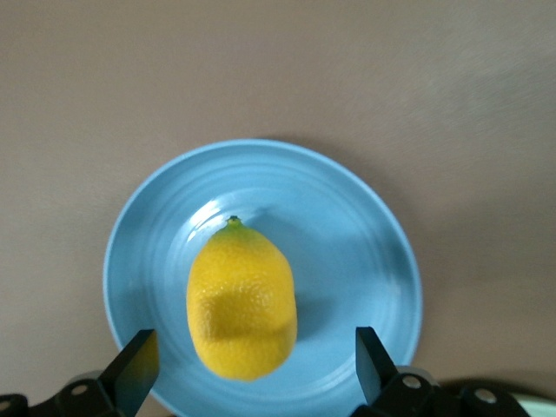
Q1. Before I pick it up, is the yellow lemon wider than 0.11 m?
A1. no

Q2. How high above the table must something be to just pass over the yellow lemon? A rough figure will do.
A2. 0.07 m

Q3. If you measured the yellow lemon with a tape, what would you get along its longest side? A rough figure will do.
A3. 0.09 m

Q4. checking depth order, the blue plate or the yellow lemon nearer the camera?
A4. the yellow lemon

